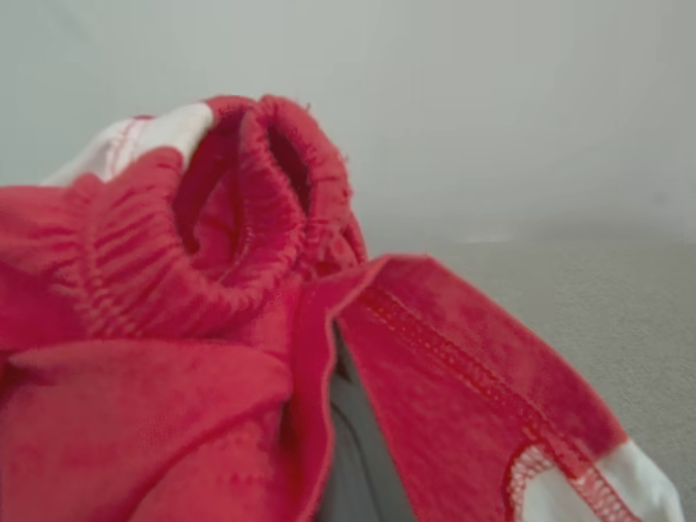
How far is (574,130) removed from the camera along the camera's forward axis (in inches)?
23.93

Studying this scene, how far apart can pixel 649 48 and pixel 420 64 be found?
0.847 ft

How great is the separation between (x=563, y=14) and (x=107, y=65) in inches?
17.74

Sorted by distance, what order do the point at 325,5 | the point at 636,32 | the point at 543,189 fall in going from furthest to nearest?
the point at 543,189
the point at 636,32
the point at 325,5

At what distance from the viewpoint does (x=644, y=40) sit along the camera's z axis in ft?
1.825

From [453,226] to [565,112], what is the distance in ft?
0.595

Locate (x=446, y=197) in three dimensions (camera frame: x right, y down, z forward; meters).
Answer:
(0.120, -0.079, 0.629)

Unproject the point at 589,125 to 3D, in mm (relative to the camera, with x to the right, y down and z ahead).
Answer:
(282, -159, 609)

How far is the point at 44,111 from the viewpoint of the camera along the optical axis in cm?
44.8

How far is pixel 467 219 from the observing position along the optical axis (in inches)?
25.84

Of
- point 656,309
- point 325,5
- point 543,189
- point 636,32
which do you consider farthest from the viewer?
point 543,189

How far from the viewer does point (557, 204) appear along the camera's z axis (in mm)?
675

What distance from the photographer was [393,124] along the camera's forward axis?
1.805 ft

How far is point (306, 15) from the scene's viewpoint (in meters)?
0.459

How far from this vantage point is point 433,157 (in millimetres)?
587

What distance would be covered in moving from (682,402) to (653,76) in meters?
0.436

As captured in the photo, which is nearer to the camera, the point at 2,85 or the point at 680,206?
the point at 2,85

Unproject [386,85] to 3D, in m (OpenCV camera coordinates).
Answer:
(0.038, -0.183, 0.521)

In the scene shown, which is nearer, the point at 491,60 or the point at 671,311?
the point at 671,311

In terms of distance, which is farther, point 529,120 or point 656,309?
point 529,120

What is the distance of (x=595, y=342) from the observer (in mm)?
332

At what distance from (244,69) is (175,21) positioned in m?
0.075

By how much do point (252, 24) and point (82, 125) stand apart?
0.194 metres
